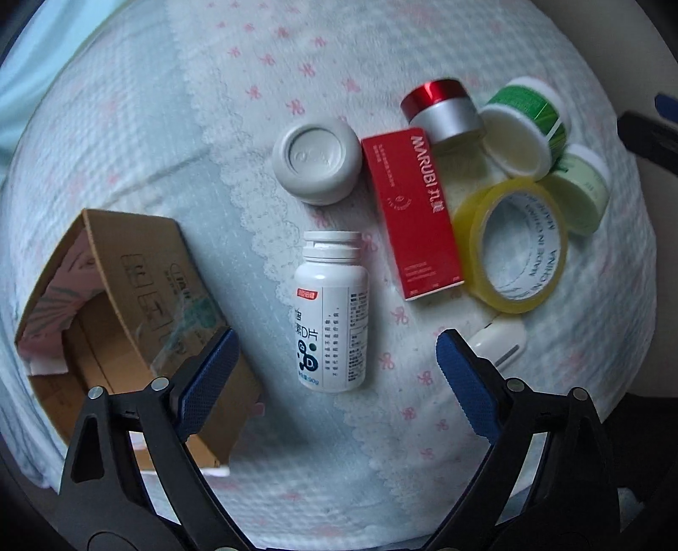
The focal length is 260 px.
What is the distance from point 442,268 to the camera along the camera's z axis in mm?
152

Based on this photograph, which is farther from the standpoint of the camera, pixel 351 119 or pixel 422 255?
pixel 351 119

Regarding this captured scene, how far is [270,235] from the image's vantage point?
19.1 centimetres

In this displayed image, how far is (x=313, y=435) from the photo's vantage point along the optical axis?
199 mm

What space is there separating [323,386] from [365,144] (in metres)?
0.15

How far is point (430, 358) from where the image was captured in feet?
0.62

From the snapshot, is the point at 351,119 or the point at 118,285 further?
the point at 351,119

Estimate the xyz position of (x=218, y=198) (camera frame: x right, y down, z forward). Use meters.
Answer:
(-0.096, -0.048, 0.189)

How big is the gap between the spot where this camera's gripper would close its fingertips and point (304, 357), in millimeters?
48

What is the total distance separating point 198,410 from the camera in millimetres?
68

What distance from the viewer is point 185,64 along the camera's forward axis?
6.84 inches

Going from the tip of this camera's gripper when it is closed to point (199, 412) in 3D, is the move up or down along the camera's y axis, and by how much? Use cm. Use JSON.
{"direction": "down", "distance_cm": 1.7}

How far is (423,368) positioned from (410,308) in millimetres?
53

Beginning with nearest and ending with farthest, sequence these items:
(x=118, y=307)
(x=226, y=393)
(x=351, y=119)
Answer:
(x=118, y=307) → (x=226, y=393) → (x=351, y=119)

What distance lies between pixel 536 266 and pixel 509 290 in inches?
1.35

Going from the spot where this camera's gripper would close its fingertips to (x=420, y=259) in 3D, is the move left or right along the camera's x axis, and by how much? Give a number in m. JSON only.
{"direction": "right", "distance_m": 0.049}

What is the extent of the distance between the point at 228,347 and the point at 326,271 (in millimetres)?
77

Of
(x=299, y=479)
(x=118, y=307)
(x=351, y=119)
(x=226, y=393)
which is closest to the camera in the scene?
(x=118, y=307)

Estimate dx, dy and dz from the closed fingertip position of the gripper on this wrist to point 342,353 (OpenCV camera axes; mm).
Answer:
(2, 24, 26)

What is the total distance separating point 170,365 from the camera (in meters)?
0.11

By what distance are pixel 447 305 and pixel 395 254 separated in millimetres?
73

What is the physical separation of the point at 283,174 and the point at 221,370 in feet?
0.36

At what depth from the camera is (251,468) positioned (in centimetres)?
20.3

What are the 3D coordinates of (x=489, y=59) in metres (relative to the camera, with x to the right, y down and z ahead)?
(0.146, -0.195, 0.165)

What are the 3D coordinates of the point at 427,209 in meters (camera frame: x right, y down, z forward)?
(0.053, -0.030, 0.149)

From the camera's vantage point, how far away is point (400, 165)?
14.6 cm

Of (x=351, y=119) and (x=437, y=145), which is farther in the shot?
(x=351, y=119)
